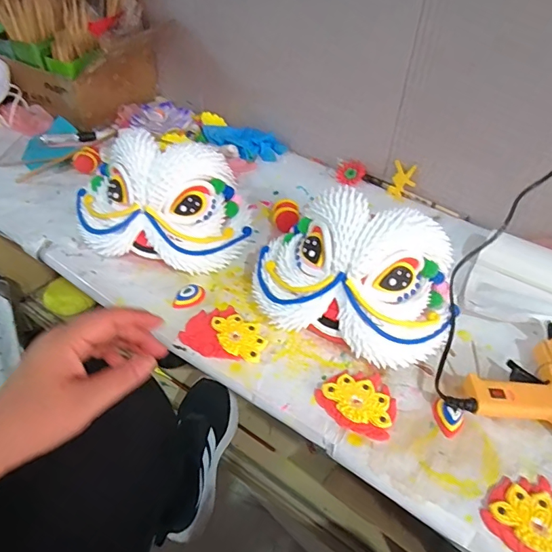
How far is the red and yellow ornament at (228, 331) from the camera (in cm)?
51.1
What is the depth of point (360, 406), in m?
0.453
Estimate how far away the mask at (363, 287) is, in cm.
48.8
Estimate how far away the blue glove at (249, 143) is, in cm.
82.7
